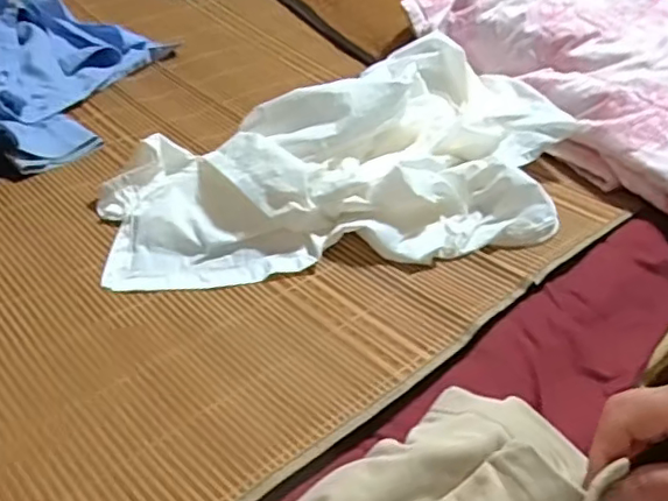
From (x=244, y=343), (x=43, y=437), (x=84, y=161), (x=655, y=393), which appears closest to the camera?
(x=655, y=393)

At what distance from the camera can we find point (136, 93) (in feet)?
2.908

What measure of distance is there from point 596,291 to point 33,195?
57.9 cm

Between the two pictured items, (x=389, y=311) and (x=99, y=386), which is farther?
(x=389, y=311)

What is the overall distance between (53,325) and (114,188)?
17.6cm

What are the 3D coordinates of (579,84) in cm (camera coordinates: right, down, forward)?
(29.0, -19.6, 77.9)

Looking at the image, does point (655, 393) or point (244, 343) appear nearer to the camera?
point (655, 393)

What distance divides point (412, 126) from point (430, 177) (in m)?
0.118

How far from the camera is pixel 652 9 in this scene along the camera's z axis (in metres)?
0.868

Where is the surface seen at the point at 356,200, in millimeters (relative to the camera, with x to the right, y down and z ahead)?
(22, -49, 657)

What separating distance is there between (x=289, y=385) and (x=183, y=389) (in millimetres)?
81

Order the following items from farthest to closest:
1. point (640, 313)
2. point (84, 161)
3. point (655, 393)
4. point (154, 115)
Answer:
point (154, 115) → point (84, 161) → point (640, 313) → point (655, 393)

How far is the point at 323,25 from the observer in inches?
41.42

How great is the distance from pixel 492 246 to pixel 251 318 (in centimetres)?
24.8

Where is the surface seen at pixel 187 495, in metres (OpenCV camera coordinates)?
(-0.095, 0.158, 0.426)

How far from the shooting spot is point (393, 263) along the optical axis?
640 millimetres

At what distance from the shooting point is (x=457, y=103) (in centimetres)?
81.4

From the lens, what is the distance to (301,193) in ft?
2.086

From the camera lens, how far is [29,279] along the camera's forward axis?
596mm

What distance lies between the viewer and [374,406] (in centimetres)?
49.8

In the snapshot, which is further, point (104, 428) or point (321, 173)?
point (321, 173)

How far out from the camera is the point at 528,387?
535 millimetres

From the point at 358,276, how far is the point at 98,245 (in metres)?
0.253
